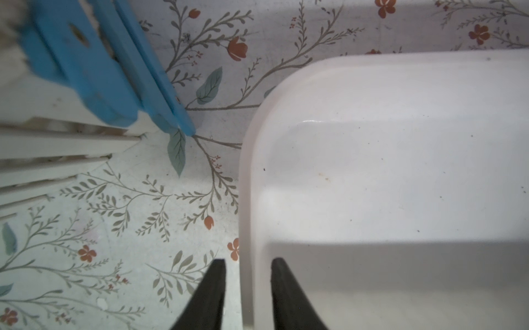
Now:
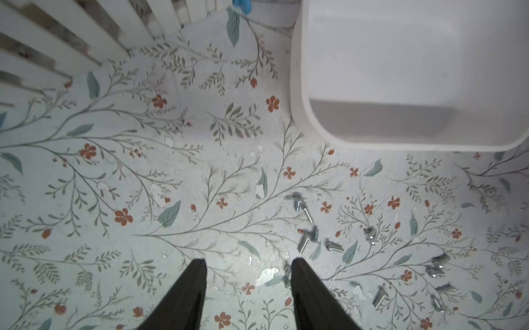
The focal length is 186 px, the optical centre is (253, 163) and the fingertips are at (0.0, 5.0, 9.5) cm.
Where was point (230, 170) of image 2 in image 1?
out of view
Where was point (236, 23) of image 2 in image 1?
[181, 144]
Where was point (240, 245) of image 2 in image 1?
out of view
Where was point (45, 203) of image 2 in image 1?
out of view
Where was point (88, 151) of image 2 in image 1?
[9, 317]
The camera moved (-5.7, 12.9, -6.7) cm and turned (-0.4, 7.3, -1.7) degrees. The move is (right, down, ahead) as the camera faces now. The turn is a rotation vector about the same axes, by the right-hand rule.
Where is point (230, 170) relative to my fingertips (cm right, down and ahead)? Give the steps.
In image 1: out of view, so can't triangulate
Estimated depth ≈ 21.6 cm
Right of the camera = (x - centre x) · depth / focal length = (230 - 253) · 21.6 / 186 = -2.7 cm
Down from the camera = (y - centre y) · depth / focal length = (170 - 163) · 21.6 / 186 = 0.8 cm
Offset = (right, down, depth) - fingertips = (-2.7, 0.8, 21.6) - (0.0, 5.0, 9.5) = (-2.7, -4.2, 12.1) cm
Between the fingers? no
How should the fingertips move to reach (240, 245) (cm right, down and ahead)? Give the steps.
In image 1: out of view, so can't triangulate
Estimated depth ≈ 22.0 cm
Right of the camera ≈ -1.5 cm
Down from the camera ≈ 9.1 cm
Offset = (right, down, depth) - fingertips = (-1.5, 9.1, 22.0) - (0.0, 5.0, 9.5) = (-1.5, 4.1, 12.5) cm
Between the fingers? no
